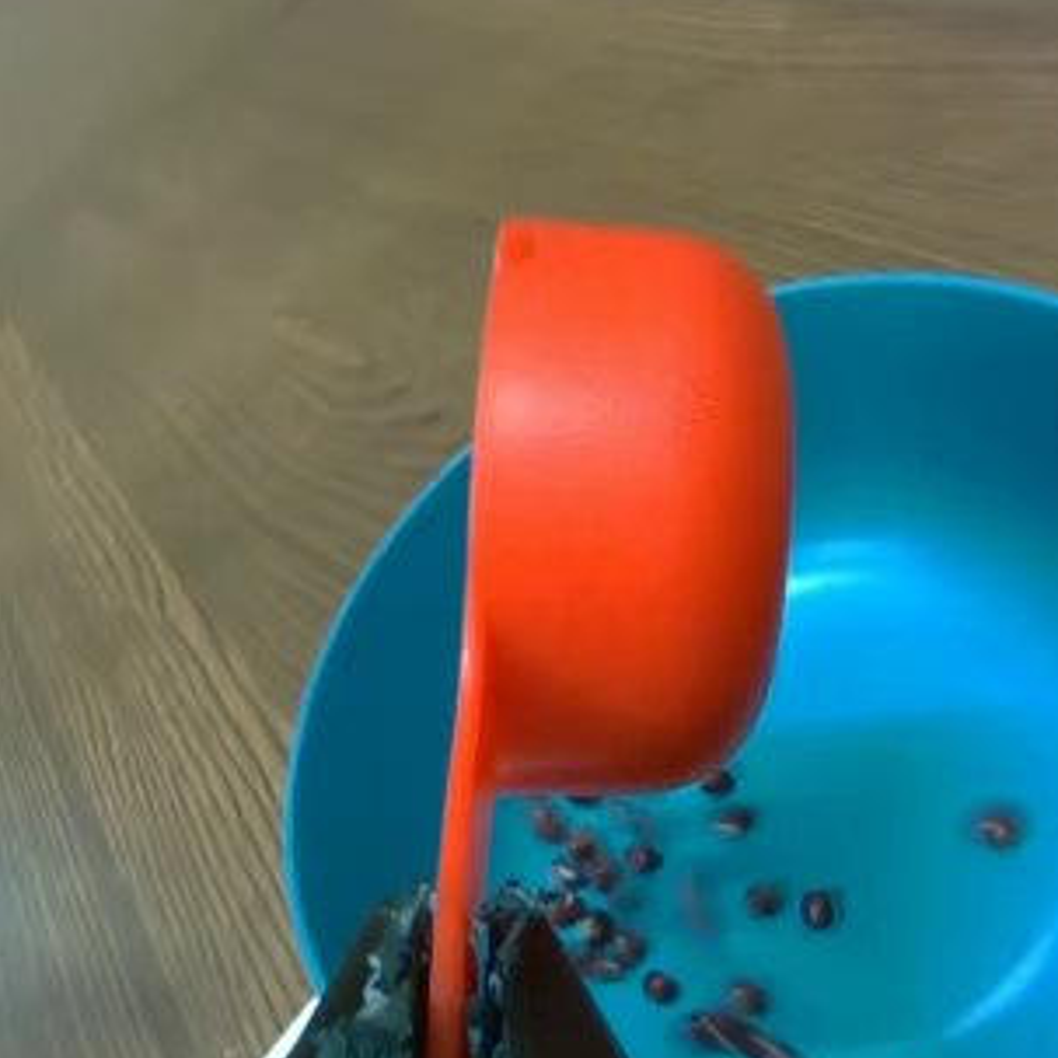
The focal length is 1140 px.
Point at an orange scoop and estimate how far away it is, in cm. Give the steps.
Pixel: (630, 417)
Edge pixels: (463, 656), (765, 681)
Size in pixels = sqrt((765 - 463)**2 + (681 - 656)**2) = 303 px
Actual size ~ 2.9 cm
Depth = focal length * actual size / size in pixels = 1140 * 2.9 / 303 = 10.9 cm
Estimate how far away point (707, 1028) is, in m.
0.211
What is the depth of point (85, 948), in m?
0.357
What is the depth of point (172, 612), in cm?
44.8
